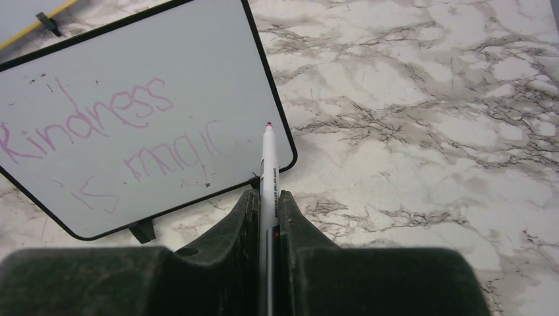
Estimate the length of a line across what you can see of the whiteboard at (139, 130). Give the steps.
Real size ≈ 21.0 cm
Endpoints: (103, 27), (168, 211)
Size in the image = sqrt((168 - 103)^2 + (211 - 27)^2) = 195 px
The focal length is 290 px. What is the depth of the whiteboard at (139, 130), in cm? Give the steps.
Depth = focal length * real size / size in the image = 290 * 21.0 / 195 = 31.2 cm
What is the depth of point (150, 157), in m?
0.32
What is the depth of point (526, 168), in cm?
35.4
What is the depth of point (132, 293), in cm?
3.1
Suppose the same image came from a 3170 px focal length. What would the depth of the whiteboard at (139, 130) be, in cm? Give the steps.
Depth = focal length * real size / size in the image = 3170 * 21.0 / 195 = 341.4 cm
